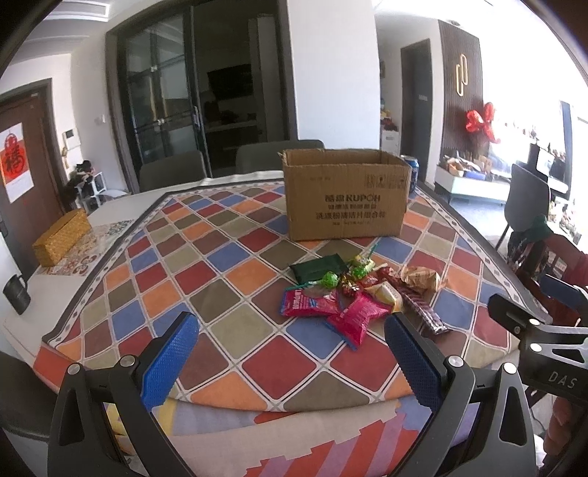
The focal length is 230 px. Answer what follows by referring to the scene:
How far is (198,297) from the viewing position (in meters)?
0.336

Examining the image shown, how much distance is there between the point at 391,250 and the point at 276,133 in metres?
1.517

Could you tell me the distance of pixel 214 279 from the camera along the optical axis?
1.209ft

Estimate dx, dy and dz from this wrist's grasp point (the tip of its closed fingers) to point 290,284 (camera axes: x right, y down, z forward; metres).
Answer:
(-0.001, 0.019, 0.218)

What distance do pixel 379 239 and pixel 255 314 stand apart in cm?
27.7

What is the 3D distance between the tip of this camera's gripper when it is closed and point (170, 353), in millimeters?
74

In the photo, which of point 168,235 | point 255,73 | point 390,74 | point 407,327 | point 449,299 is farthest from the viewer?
point 390,74

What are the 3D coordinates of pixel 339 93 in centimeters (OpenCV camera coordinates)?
(32.1, -105.4, 123.1)

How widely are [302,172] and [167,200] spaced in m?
0.600

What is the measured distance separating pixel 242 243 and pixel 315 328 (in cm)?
24.3

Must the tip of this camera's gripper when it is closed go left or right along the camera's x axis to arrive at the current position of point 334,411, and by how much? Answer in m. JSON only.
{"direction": "right", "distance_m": 0.045}

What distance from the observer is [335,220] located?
40.5 cm

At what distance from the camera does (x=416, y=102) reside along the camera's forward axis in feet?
8.035

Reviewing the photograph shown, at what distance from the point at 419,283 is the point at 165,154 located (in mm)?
2003

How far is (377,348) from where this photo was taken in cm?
24.3

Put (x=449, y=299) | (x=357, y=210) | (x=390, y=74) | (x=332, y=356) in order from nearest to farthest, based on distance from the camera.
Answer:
(x=332, y=356) < (x=449, y=299) < (x=357, y=210) < (x=390, y=74)

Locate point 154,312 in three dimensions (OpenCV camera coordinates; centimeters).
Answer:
(-22.4, 10.3, 31.1)

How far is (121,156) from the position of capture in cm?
143.5

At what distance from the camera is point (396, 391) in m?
0.191

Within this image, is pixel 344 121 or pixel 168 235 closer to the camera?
pixel 168 235

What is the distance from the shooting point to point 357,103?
1271mm

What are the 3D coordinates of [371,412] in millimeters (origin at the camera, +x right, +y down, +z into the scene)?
(83, 170, 179)

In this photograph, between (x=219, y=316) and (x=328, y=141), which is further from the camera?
(x=328, y=141)

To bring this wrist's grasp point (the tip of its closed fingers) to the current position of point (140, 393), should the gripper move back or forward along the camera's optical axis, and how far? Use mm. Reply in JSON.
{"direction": "back", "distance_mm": 80}

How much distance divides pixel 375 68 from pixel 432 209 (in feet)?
4.220

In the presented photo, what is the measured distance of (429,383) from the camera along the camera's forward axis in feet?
0.192

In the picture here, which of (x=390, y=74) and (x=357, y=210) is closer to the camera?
(x=357, y=210)
